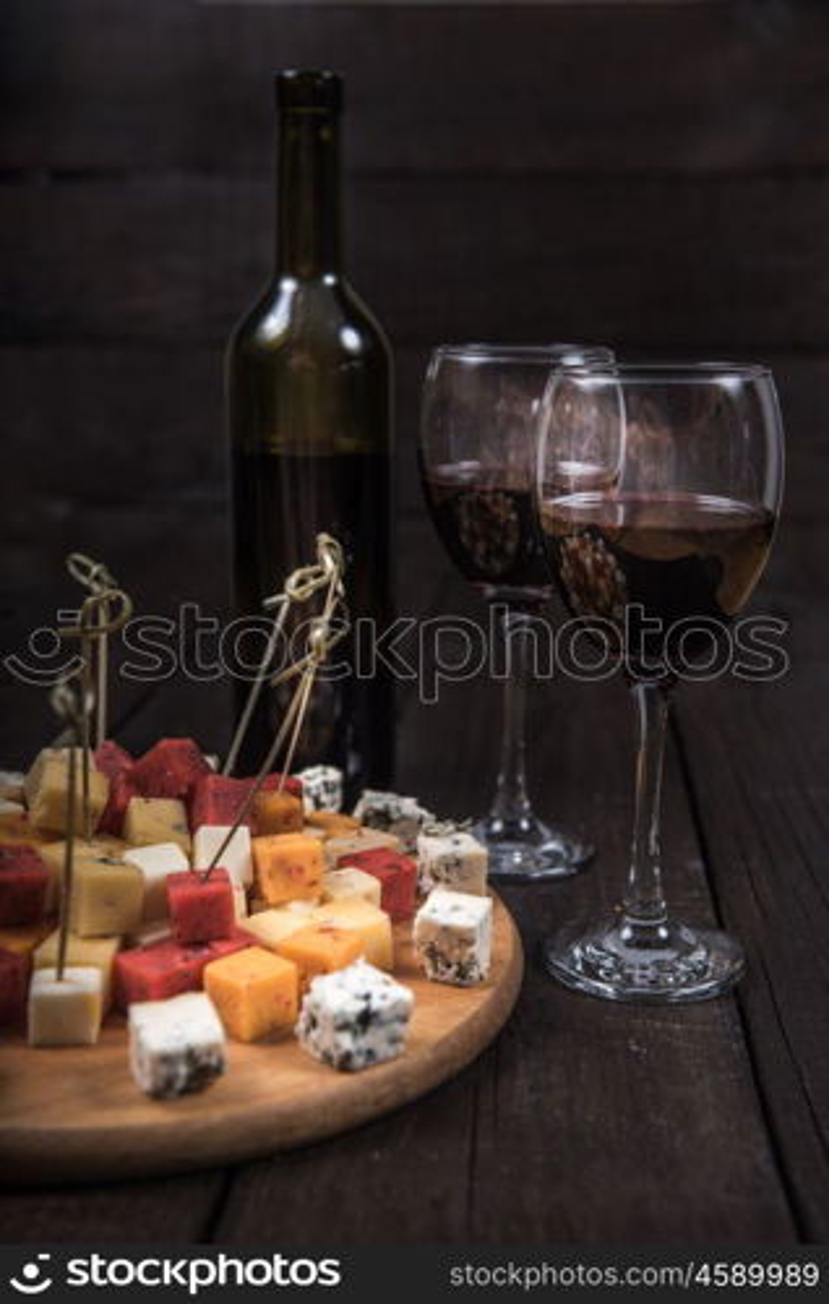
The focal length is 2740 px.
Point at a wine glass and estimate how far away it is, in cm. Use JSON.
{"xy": [658, 603], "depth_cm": 87.8}
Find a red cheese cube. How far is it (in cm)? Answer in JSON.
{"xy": [168, 968], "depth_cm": 81.4}
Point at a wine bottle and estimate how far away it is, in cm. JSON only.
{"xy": [316, 442], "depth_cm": 108.3}
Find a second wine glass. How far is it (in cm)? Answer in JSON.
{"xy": [499, 554], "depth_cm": 102.0}
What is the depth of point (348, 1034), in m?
0.786
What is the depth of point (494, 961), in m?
0.867
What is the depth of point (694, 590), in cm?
87.6
